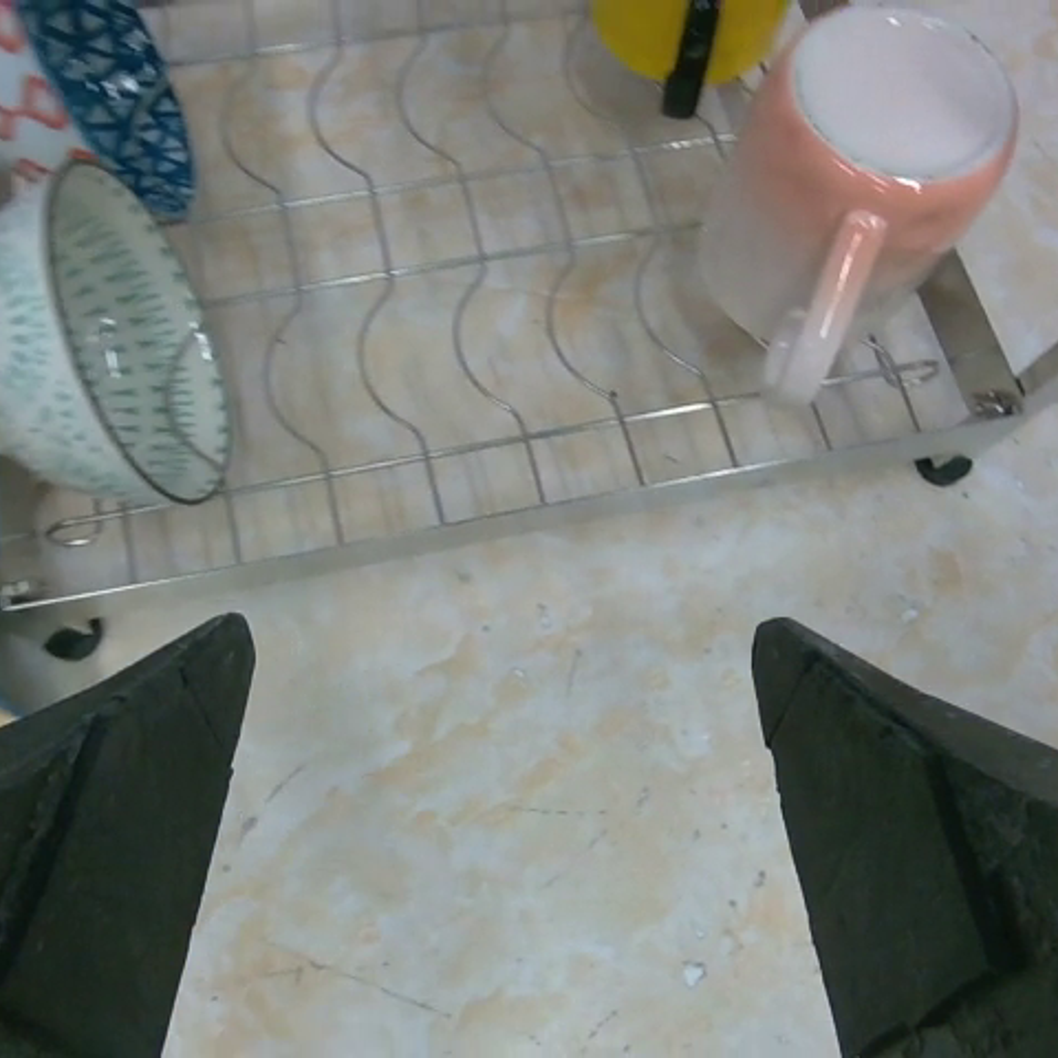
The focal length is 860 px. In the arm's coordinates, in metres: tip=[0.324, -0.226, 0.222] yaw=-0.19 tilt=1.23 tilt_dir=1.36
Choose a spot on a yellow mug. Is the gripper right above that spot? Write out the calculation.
Yellow mug: at (675, 34)
Where the gripper would land: (492, 758)
Error right in the image ≈ 0.072 m
Error up in the image ≈ 0.276 m
Image right, in the arm's axes = (cos(yaw), sin(yaw)) = (cos(-0.19), sin(-0.19)) = (0.982, -0.189)
Image up, in the arm's axes = (-sin(yaw), cos(yaw)) = (0.189, 0.982)
Move = error right × image right + error up × image up = 0.072 × (0.982, -0.189) + 0.276 × (0.189, 0.982) = (0.123, 0.257) m
Goal = tip + move = (0.324, -0.226) + (0.123, 0.257) = (0.447, 0.031) m
Distance to move = √(0.123² + 0.257²) = 0.285 m
Lined up (within 0.02 m)? 0.285 ≥ 0.02, so no
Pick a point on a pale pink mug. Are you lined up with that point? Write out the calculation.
Pale pink mug: at (862, 166)
Where the gripper would land: (492, 758)
Error right in the image ≈ 0.111 m
Error up in the image ≈ 0.161 m
Image right, in the arm's axes = (cos(yaw), sin(yaw)) = (cos(-0.19), sin(-0.19)) = (0.982, -0.189)
Image up, in the arm's axes = (-sin(yaw), cos(yaw)) = (0.189, 0.982)
Move = error right × image right + error up × image up = 0.111 × (0.982, -0.189) + 0.161 × (0.189, 0.982) = (0.139, 0.137) m
Goal = tip + move = (0.324, -0.226) + (0.139, 0.137) = (0.463, -0.089) m
Distance to move = √(0.139² + 0.137²) = 0.195 m
Lined up (within 0.02 m)? 0.195 ≥ 0.02, so no
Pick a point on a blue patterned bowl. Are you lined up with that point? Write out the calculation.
Blue patterned bowl: at (115, 89)
Where the gripper would land: (492, 758)
Error right in the image ≈ -0.163 m
Error up in the image ≈ 0.270 m
Image right, in the arm's axes = (cos(yaw), sin(yaw)) = (cos(-0.19), sin(-0.19)) = (0.982, -0.189)
Image up, in the arm's axes = (-sin(yaw), cos(yaw)) = (0.189, 0.982)
Move = error right × image right + error up × image up = -0.163 × (0.982, -0.189) + 0.270 × (0.189, 0.982) = (-0.109, 0.296) m
Goal = tip + move = (0.324, -0.226) + (-0.109, 0.296) = (0.215, 0.070) m
Distance to move = √((-0.109)² + 0.296²) = 0.315 m
Lined up (within 0.02 m)? 0.315 ≥ 0.02, so no
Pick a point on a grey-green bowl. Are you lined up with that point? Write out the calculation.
Grey-green bowl: at (93, 333)
Where the gripper would land: (492, 758)
Error right in the image ≈ -0.146 m
Error up in the image ≈ 0.142 m
Image right, in the arm's axes = (cos(yaw), sin(yaw)) = (cos(-0.19), sin(-0.19)) = (0.982, -0.189)
Image up, in the arm's axes = (-sin(yaw), cos(yaw)) = (0.189, 0.982)
Move = error right × image right + error up × image up = -0.146 × (0.982, -0.189) + 0.142 × (0.189, 0.982) = (-0.117, 0.167) m
Goal = tip + move = (0.324, -0.226) + (-0.117, 0.167) = (0.207, -0.059) m
Distance to move = √((-0.117)² + 0.167²) = 0.204 m
Lined up (within 0.02 m)? 0.204 ≥ 0.02, so no
